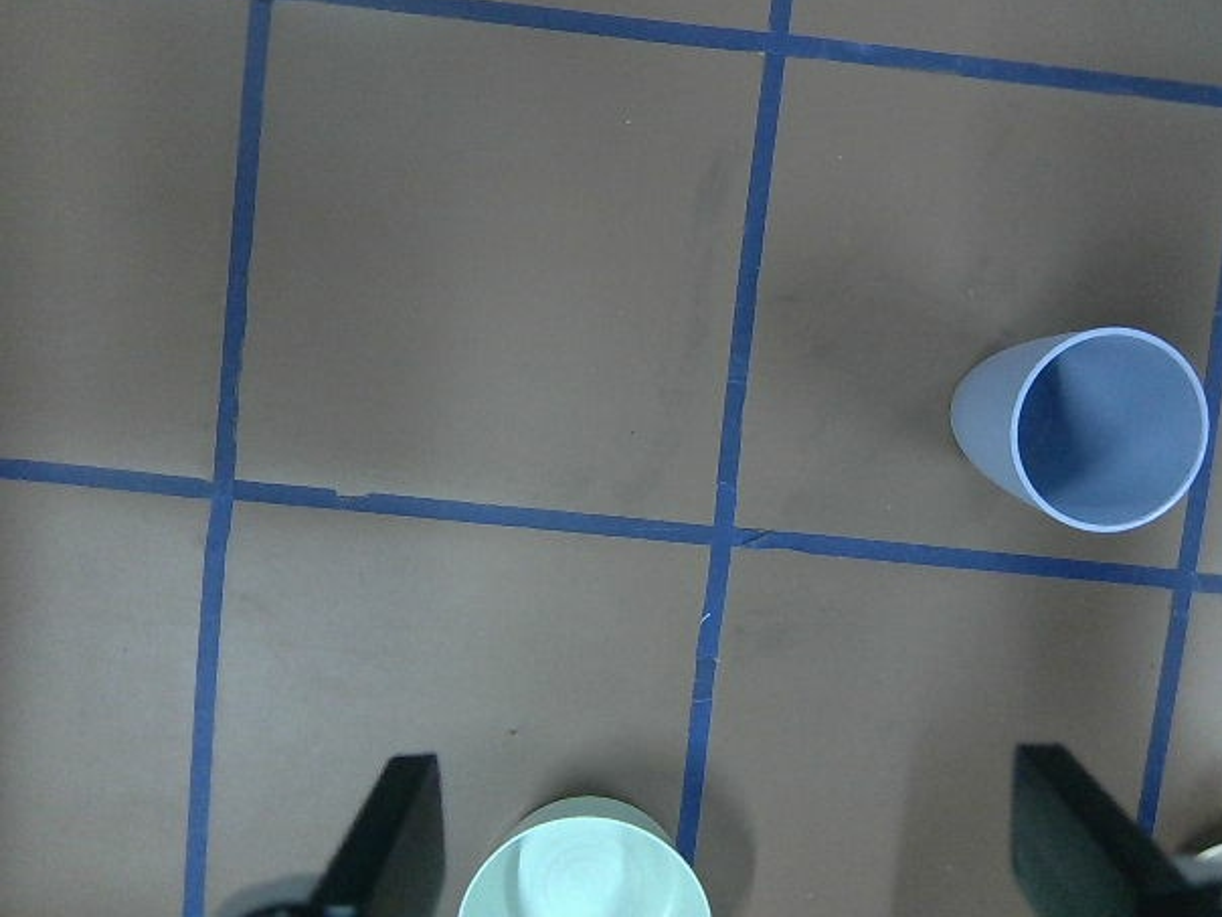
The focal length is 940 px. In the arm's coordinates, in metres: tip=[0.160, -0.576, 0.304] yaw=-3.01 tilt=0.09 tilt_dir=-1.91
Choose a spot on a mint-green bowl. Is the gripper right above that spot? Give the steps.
Mint-green bowl: pixel (585, 867)
Spot straight below the gripper: (657, 538)
Offset right in the picture ≈ -0.040 m
Offset up in the picture ≈ -0.167 m
Picture right, in the arm's axes = (cos(yaw), sin(yaw)) = (cos(-3.01), sin(-3.01)) = (-0.991, -0.131)
Picture up, in the arm's axes = (-sin(yaw), cos(yaw)) = (0.131, -0.991)
Move = offset right × picture right + offset up × picture up = -0.040 × (-0.991, -0.131) + (-0.167) × (0.131, -0.991) = (0.018, 0.171) m
New position = tip + move = (0.160, -0.576) + (0.018, 0.171) = (0.178, -0.405) m
Distance to move = √(0.018² + 0.171²) = 0.172 m
Lined up (within 0.02 m)? 0.172 ≥ 0.02, so no
